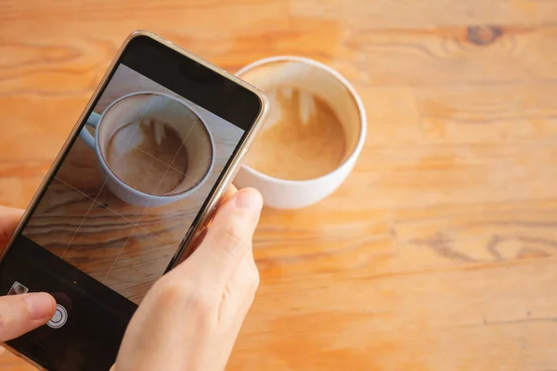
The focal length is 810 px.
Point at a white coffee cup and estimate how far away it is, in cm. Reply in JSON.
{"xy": [329, 95], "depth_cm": 59.1}
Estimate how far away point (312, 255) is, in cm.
60.2
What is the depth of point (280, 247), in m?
0.602
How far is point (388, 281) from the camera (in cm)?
60.0
